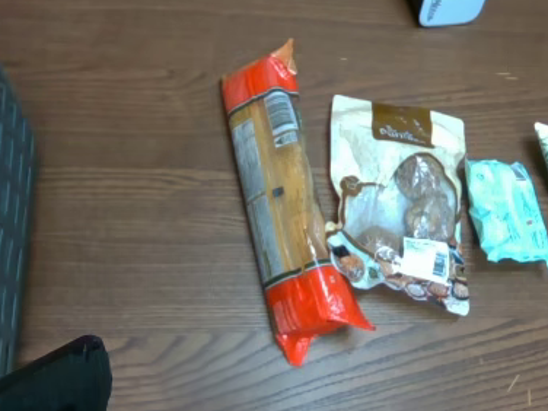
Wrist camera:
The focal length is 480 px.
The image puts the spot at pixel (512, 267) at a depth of 461 millimeters.
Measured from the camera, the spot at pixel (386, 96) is 536 millimeters away.
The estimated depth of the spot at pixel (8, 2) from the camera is 555 millimeters.
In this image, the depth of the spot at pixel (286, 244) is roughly 412 millimeters.
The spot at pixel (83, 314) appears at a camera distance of 432 millimeters.
